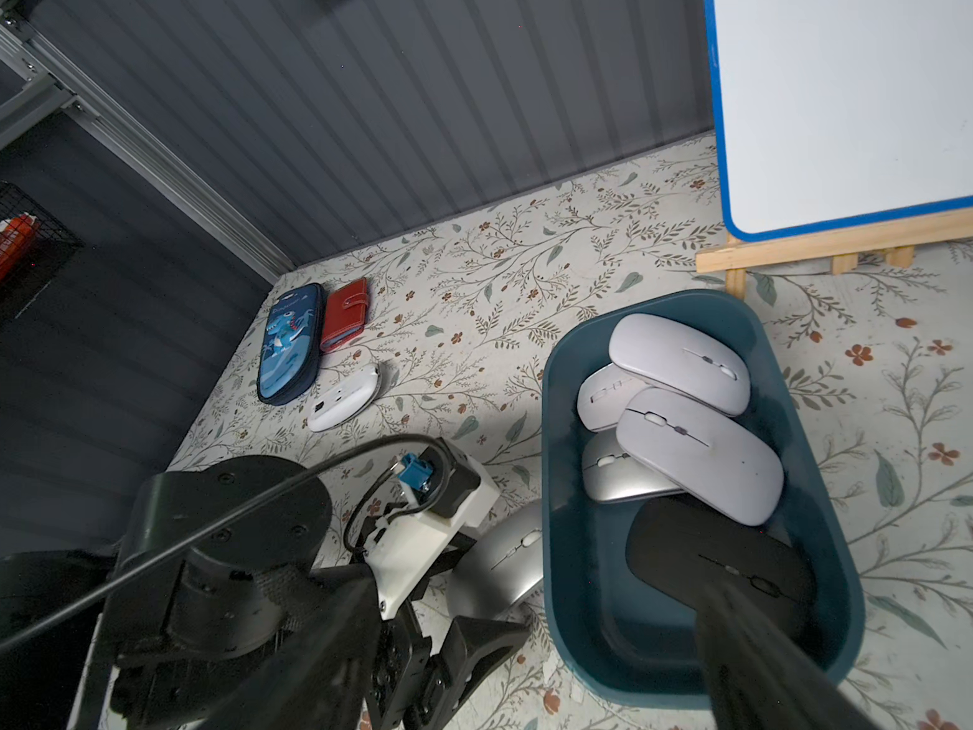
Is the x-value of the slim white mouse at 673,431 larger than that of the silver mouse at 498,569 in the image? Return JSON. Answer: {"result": "yes"}
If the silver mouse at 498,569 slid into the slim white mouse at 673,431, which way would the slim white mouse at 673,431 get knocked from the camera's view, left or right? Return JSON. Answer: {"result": "right"}
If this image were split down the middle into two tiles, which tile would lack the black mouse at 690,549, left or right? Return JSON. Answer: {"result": "left"}
